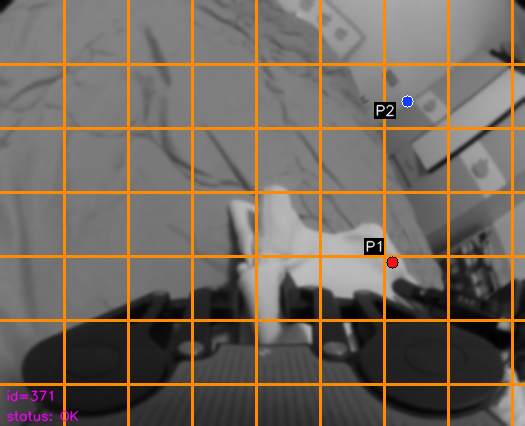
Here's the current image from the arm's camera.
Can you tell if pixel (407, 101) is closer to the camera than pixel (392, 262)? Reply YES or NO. NO
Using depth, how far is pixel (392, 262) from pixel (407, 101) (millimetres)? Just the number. 2154
